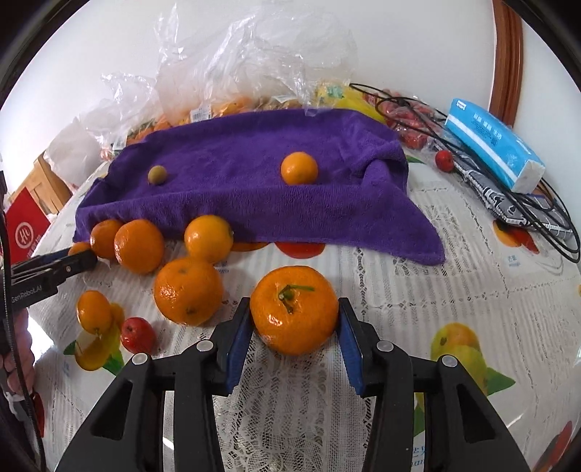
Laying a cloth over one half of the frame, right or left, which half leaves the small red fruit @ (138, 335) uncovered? right
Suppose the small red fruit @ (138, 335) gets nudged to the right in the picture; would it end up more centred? yes
